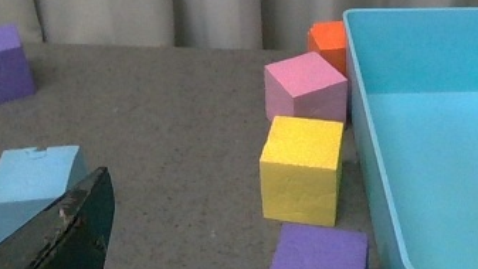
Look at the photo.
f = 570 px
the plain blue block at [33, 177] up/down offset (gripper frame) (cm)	21.8 down
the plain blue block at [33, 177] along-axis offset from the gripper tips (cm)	24.0
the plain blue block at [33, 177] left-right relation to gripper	left
